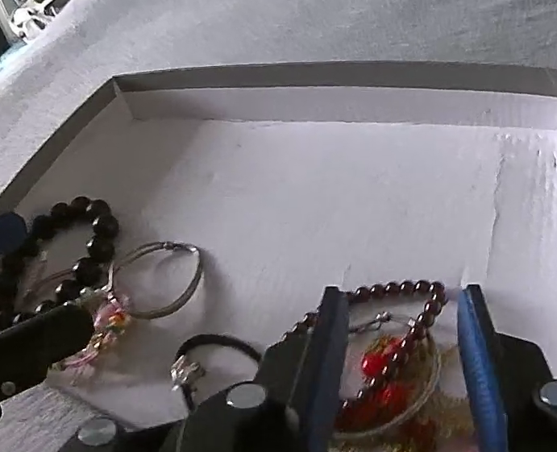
Q: Which one is deeper in the image, the spot at 505,314 or the spot at 197,204? Answer in a sentence.
A: Looking at the spot at 197,204 and the spot at 505,314, the one further back is the spot at 197,204.
Q: If I'm looking through this camera, how far away is the spot at 89,278, in m? Round it. Answer in a sentence.
A: The spot at 89,278 has a depth from the camera of 0.23 m.
Q: So how far away from us is the spot at 90,75 in this picture, in m? Round it. Answer in a sentence.
A: The distance from the camera to the spot at 90,75 is 0.43 m.
Q: Give the depth of the spot at 417,43 relative to the camera. Answer in m. Round it. Answer in a sentence.
A: The estimated depth of the spot at 417,43 from the camera is 0.31 m.
Q: Looking at this photo, is the spot at 426,161 or the spot at 15,186 farther from where the picture was taken? Answer in a sentence.
A: As for the spot at 426,161 and the spot at 15,186, the farther away is the spot at 15,186.
